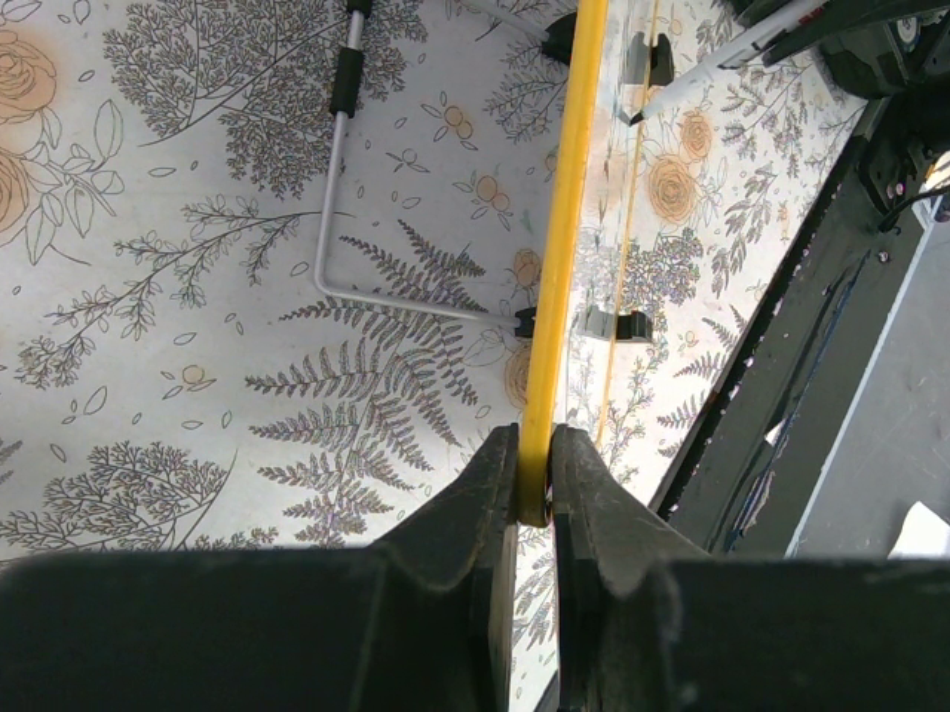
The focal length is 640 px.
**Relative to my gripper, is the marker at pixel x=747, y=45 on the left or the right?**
Right

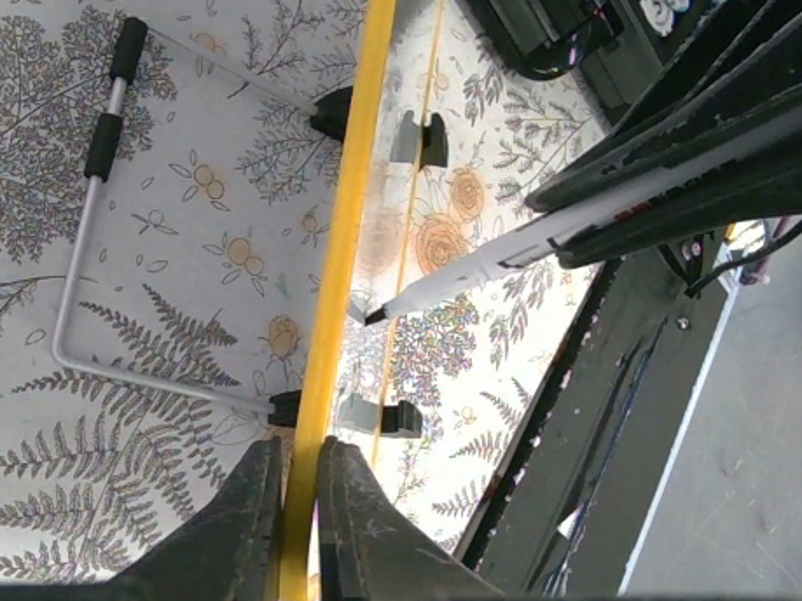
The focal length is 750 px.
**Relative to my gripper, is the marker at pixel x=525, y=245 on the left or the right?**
Right

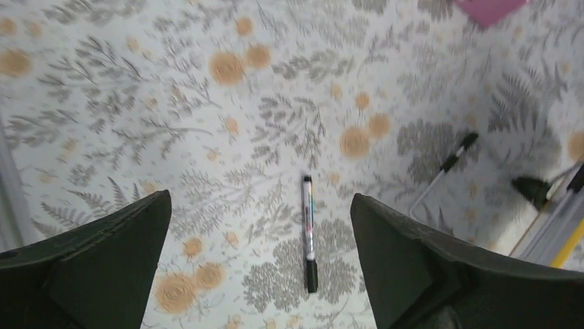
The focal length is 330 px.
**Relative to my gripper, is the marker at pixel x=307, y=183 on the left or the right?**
Right

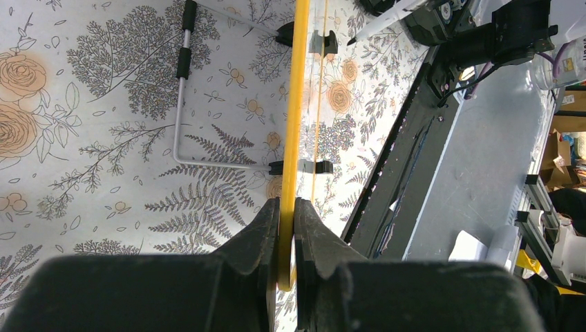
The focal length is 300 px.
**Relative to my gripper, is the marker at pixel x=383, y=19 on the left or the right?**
Right

